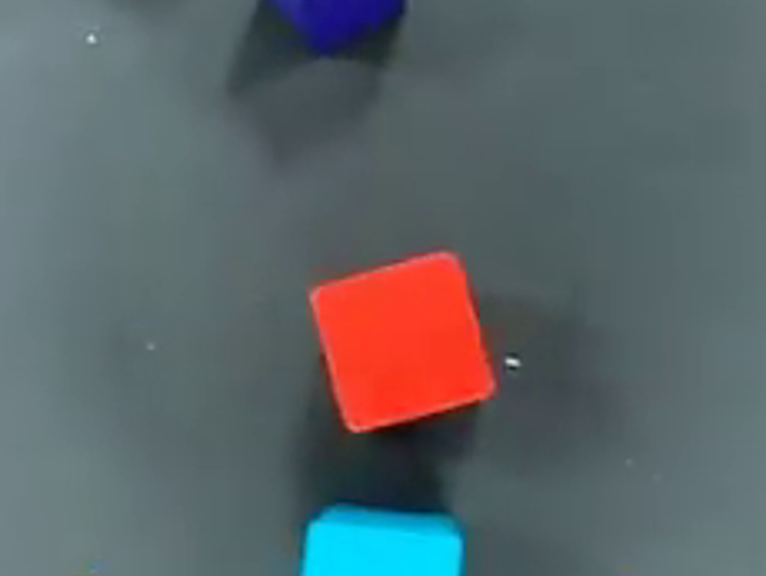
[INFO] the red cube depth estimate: 0.135 m.
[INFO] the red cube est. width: 0.030 m.
